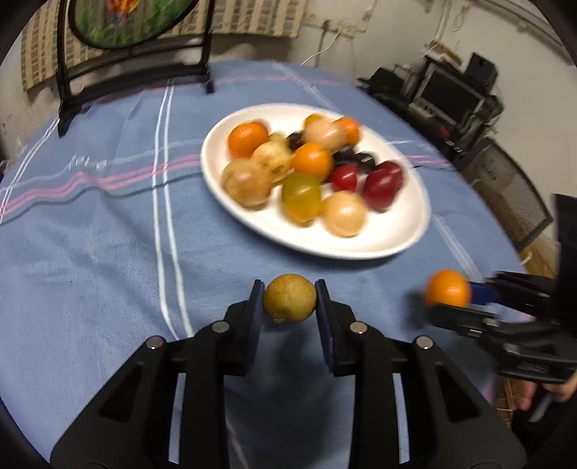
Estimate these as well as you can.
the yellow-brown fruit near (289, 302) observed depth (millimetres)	105
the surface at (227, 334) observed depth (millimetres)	75
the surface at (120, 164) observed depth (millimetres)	203
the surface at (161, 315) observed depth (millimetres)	124
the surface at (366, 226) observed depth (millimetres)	211
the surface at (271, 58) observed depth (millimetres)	901
